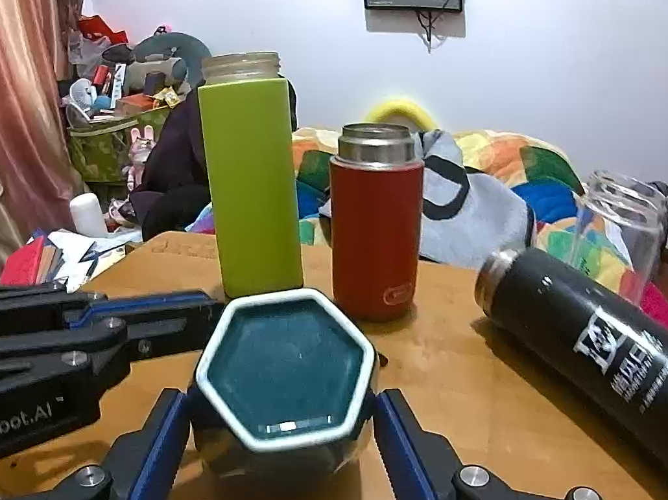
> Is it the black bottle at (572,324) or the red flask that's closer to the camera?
The black bottle.
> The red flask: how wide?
57 millimeters.
